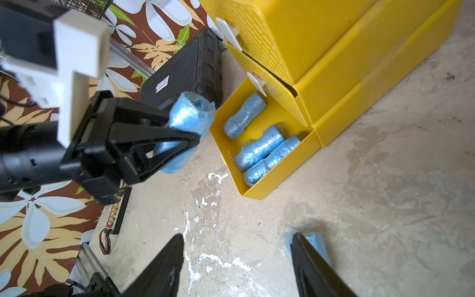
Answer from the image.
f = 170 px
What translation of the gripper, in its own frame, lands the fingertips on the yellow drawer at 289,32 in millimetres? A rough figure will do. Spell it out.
right by thirty-five millimetres, then up by one hundred three millimetres, then forward by seventy-three millimetres
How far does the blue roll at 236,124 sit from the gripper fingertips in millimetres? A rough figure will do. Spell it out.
two hundred seventy-six millimetres
